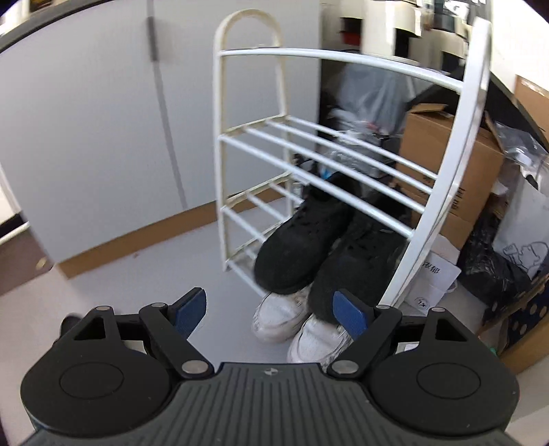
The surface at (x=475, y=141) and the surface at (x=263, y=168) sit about 64.0 centimeters from each other.
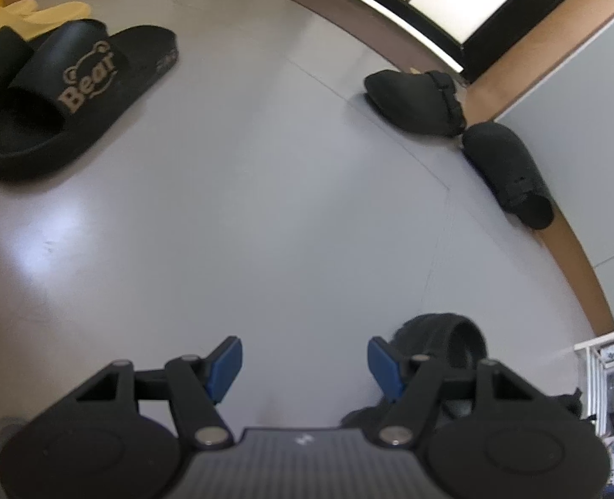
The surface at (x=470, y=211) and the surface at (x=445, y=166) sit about 9.1 centimeters from each other.
